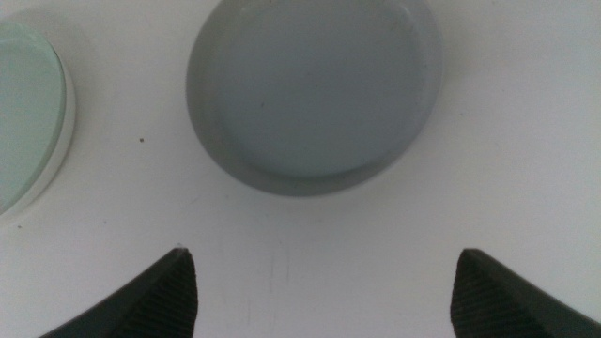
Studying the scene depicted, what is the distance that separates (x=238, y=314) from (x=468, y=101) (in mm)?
211

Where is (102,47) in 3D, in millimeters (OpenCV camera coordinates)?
(-168, -109, 374)

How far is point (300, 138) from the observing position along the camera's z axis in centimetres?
30.8

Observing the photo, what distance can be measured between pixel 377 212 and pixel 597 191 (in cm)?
13.2

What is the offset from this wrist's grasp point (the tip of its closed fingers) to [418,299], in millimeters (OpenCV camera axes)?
(69, 47, 144)

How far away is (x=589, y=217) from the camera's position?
10.03 inches

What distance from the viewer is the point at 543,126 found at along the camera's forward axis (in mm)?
275

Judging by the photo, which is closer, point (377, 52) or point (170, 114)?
point (377, 52)

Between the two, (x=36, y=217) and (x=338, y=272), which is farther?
(x=36, y=217)

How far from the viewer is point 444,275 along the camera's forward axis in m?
0.263

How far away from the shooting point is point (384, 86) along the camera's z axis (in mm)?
303

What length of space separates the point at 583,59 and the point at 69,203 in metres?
0.387

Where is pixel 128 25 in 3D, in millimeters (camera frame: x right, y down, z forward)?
(-146, -128, 374)

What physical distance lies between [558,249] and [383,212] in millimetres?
104

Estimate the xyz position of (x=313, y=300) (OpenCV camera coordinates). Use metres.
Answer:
(0.012, 0.084, 0.276)

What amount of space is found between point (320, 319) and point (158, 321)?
194 mm

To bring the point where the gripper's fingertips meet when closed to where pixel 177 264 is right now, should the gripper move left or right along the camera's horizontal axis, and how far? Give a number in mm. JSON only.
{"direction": "left", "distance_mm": 36}

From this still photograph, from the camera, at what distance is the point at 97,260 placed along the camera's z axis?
0.317 meters

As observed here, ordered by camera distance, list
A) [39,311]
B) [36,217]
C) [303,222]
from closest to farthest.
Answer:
1. [303,222]
2. [39,311]
3. [36,217]

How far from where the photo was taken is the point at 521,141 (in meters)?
0.275

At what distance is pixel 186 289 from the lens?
0.362ft

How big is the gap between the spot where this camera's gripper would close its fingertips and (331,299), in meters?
0.164

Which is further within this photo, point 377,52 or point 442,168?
point 377,52

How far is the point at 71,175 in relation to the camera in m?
0.344

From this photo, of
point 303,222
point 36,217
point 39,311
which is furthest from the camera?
point 36,217

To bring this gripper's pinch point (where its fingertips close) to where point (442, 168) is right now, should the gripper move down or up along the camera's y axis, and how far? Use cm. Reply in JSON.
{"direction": "up", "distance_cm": 3.4}

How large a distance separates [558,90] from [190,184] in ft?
0.859
